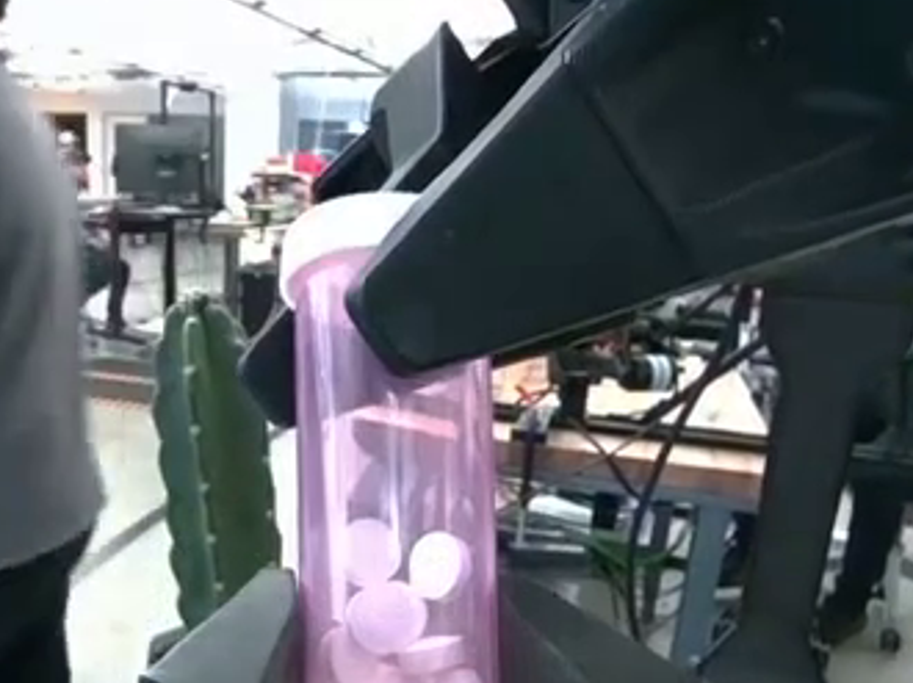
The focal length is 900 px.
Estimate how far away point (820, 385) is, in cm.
51.1
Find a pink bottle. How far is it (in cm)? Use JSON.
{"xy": [391, 435], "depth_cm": 10.0}
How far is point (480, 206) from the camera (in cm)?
10.0
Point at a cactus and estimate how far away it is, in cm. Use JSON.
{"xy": [206, 413], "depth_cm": 49.0}
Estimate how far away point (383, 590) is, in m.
0.096
